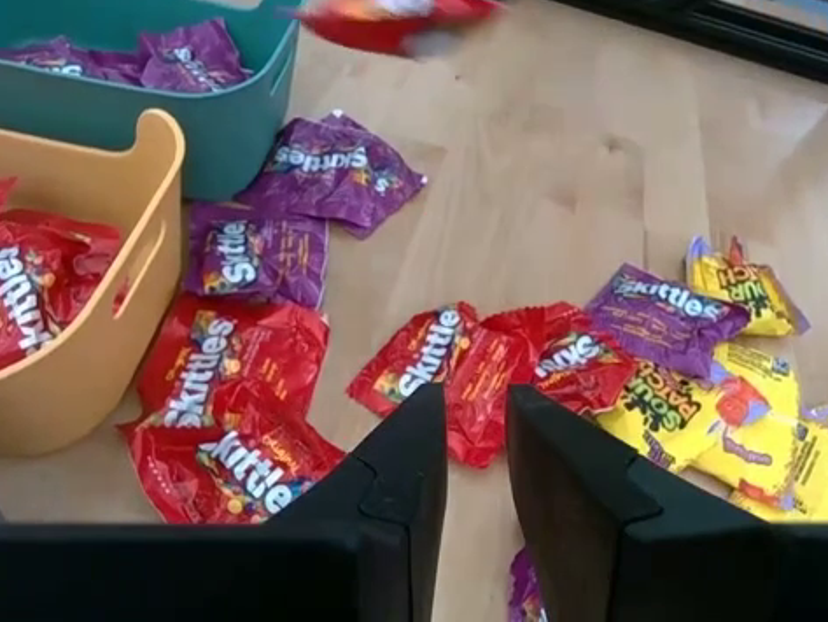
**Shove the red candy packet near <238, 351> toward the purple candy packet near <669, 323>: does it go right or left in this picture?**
right

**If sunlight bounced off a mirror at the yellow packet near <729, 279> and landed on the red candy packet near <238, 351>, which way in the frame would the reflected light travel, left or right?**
left

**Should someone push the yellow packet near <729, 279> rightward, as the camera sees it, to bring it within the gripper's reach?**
no

